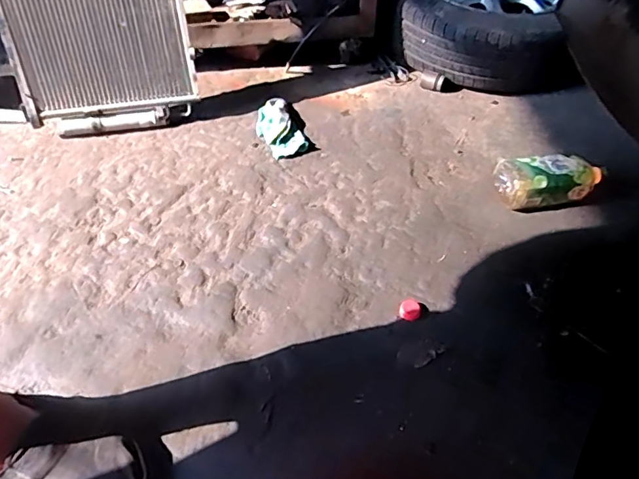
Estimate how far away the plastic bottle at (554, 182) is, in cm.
95.3
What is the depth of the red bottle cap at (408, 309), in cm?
79.1
